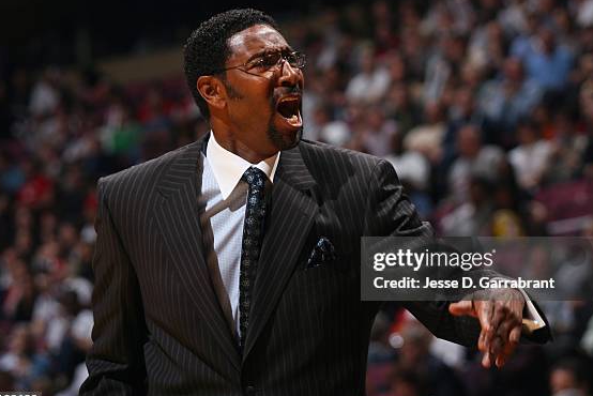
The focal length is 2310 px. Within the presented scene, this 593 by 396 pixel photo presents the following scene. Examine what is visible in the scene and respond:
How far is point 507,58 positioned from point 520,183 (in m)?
3.10

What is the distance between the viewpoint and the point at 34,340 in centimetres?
1711

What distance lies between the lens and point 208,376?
4430 millimetres

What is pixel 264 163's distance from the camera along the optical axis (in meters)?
4.71

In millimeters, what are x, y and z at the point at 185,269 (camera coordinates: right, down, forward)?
(-216, 139, 4520)

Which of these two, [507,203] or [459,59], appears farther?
[459,59]

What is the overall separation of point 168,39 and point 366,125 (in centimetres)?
1235

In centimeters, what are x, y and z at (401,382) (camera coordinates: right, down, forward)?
(49, 86, 1072)

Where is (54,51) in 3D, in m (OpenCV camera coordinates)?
(-3.16, -1.90, 30.16)

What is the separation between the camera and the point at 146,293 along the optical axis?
465 cm

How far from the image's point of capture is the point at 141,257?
4.65 m

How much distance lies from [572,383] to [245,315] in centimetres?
535

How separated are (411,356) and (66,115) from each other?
15826mm

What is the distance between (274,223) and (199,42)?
413 mm

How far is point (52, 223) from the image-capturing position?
20755mm

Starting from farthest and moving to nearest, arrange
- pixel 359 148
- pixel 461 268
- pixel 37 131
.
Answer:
pixel 37 131
pixel 359 148
pixel 461 268

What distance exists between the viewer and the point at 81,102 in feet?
89.5

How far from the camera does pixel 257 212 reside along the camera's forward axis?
457 cm

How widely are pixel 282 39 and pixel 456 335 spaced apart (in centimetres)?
73

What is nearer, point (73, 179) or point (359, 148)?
point (359, 148)

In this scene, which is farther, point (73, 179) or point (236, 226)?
point (73, 179)

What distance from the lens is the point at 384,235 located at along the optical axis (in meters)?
4.49

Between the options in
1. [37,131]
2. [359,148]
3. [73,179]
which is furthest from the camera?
[37,131]
